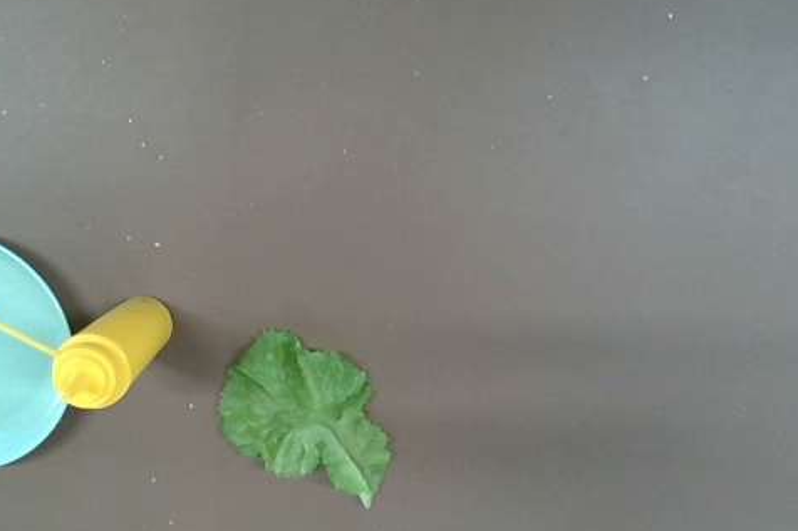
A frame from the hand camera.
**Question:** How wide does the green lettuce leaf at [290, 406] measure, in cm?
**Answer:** roughly 15.0 cm

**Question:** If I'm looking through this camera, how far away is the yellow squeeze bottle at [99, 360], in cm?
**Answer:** Close to 38.3 cm.

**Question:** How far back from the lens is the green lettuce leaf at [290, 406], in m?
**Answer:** Its depth is about 0.534 m.

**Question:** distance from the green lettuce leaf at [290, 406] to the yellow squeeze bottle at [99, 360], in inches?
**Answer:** ~7.5 in

